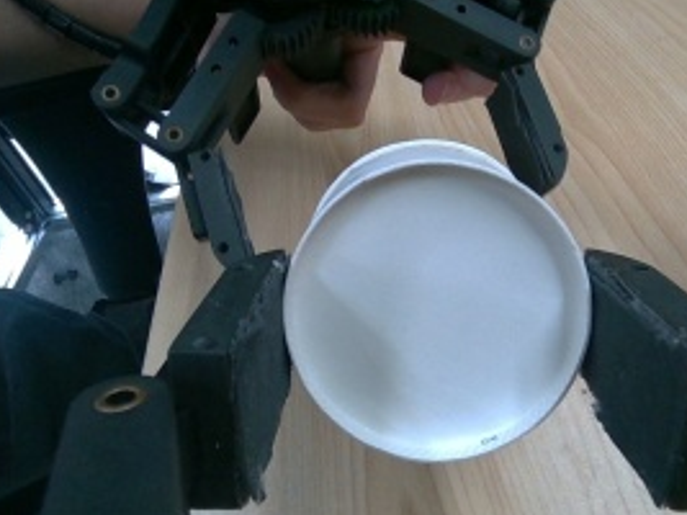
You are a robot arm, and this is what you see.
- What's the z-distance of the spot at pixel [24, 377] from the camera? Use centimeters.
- Close to 28.7 cm.
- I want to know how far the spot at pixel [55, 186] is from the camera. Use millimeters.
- The spot at pixel [55, 186] sits about 463 mm away.
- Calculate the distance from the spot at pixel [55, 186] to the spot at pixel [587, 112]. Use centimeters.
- I get 40.0 cm.
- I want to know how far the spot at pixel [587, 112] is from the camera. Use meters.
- Close to 0.304 m.
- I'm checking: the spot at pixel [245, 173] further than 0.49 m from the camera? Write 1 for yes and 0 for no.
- 0
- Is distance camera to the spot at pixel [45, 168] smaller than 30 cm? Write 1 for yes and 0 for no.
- 0
